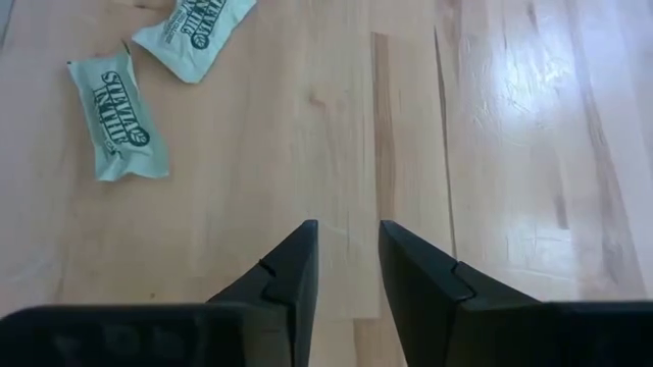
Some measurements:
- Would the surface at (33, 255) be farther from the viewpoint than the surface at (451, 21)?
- Nope
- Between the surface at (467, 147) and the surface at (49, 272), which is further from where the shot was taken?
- The surface at (467, 147)
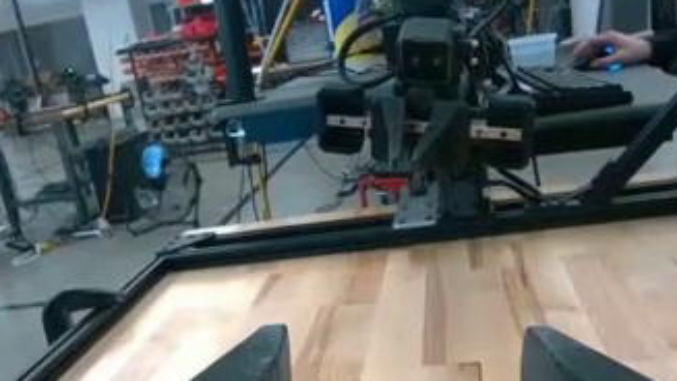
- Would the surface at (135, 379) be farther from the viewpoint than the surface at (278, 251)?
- Nope
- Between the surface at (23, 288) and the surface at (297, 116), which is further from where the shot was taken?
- The surface at (23, 288)
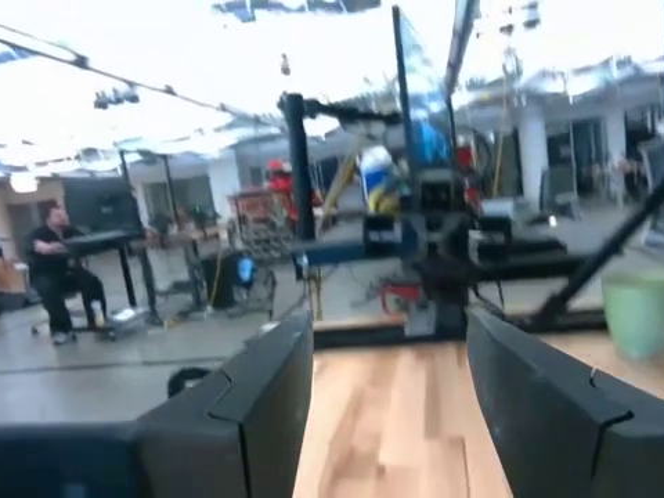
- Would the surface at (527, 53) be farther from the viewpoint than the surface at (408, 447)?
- Yep
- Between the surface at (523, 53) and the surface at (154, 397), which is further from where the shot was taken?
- The surface at (523, 53)
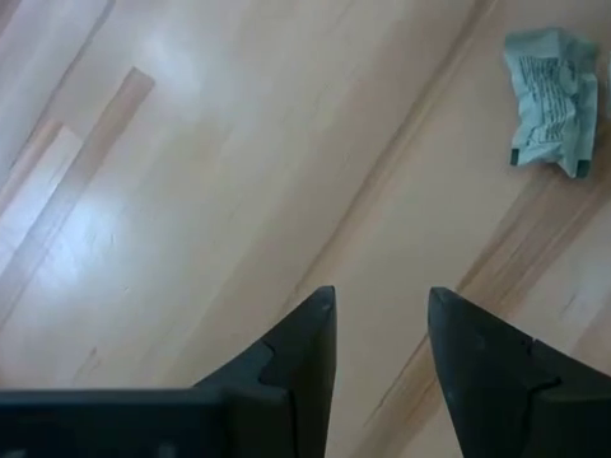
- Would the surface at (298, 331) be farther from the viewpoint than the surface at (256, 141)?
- Nope
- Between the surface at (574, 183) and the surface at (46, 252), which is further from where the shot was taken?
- The surface at (46, 252)
